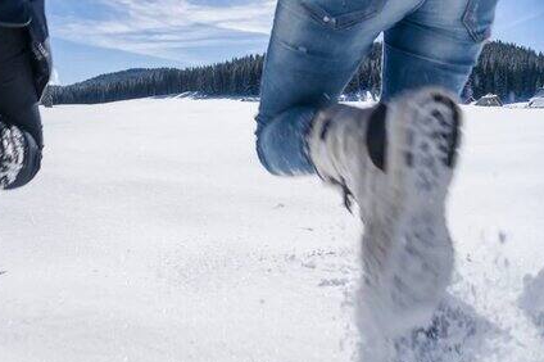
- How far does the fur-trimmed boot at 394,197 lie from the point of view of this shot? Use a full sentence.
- Relative to the camera, the fur-trimmed boot at 394,197 sits at a depth of 38.6 in.
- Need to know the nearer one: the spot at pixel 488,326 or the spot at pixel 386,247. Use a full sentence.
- Of the spot at pixel 488,326 and the spot at pixel 386,247, the one in front from the camera's view is the spot at pixel 386,247.
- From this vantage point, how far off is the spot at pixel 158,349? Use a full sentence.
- From where the picture was taken, the spot at pixel 158,349 is about 46.3 in away.
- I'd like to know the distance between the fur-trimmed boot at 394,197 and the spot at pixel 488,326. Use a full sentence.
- The real-world distance between the fur-trimmed boot at 394,197 and the spot at pixel 488,326 is approximately 15.1 in.
